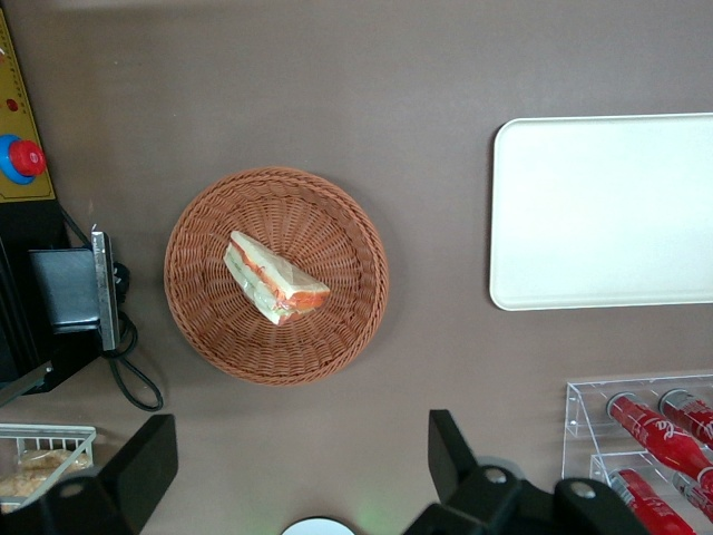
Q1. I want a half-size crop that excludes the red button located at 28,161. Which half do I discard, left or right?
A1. left

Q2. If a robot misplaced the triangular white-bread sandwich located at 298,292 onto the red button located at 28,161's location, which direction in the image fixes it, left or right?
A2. right

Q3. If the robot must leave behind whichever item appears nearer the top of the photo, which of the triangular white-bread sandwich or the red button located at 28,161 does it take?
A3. the triangular white-bread sandwich

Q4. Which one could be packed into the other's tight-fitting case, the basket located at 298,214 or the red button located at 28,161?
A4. the red button

